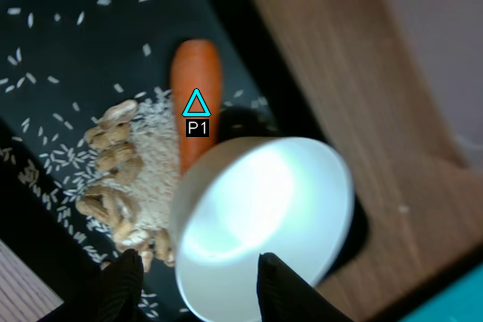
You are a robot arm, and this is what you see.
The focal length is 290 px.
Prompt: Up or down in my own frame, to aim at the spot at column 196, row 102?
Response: up

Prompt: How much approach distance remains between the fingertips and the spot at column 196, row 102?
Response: approximately 107 millimetres

